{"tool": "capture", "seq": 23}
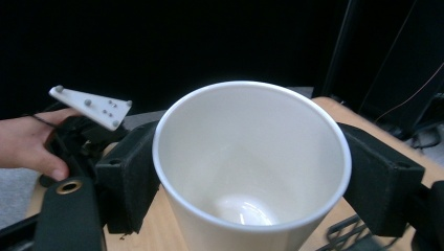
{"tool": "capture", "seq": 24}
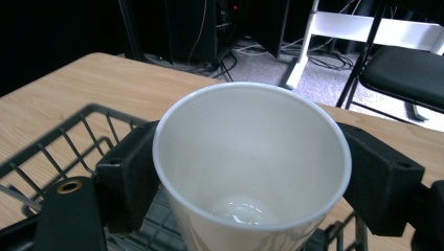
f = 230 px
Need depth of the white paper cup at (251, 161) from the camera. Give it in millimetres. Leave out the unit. 132
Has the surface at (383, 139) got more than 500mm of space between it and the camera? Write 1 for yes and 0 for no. 0
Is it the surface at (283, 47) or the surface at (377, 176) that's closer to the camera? surface at (377, 176)
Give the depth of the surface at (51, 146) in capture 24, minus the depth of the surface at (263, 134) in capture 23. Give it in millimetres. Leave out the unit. 182
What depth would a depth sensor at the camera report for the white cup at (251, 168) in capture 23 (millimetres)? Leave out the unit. 142
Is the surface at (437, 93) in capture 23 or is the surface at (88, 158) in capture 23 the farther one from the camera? surface at (437, 93) in capture 23
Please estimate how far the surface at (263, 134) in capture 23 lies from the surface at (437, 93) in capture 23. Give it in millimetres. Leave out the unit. 1444
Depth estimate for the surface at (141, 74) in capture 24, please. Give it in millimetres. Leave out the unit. 455
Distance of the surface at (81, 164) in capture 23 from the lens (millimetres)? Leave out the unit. 261
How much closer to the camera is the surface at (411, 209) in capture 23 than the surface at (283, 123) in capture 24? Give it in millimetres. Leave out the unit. 41
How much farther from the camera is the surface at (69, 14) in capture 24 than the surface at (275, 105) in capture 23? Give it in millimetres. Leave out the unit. 973
